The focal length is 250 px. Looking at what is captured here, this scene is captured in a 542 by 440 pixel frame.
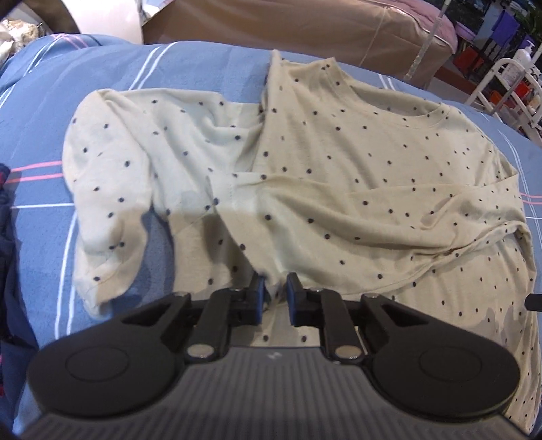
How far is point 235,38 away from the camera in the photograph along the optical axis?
0.80 m

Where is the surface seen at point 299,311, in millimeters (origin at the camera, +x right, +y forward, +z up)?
(11, 97, -38)

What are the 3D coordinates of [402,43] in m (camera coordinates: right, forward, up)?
(0.538, 0.761, 0.729)

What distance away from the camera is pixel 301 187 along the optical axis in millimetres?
188

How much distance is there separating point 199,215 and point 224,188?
0.03m

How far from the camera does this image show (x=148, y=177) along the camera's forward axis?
0.560 ft

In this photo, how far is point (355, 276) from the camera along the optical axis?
0.17 metres

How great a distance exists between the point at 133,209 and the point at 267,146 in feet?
0.36

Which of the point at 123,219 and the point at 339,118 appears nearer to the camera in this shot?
the point at 123,219

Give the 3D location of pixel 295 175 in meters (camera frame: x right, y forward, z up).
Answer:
(0.018, 0.202, 0.034)

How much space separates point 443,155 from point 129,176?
324mm

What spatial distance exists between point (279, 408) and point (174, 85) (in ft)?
0.92

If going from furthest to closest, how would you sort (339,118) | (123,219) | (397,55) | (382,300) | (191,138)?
(397,55) → (339,118) → (191,138) → (123,219) → (382,300)

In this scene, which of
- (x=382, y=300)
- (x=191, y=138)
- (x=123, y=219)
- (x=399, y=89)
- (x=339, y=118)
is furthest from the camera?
(x=399, y=89)

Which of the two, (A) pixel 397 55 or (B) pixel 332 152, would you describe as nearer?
(B) pixel 332 152

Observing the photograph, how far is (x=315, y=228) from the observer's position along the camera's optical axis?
0.18 meters

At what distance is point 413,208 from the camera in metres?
0.21

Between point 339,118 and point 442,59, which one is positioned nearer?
point 339,118

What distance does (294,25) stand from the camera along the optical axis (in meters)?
0.75

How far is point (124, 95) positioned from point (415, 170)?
31.2cm

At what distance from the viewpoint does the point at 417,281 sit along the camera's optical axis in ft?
0.62

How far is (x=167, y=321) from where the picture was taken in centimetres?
7.1

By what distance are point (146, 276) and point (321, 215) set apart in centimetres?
13.4
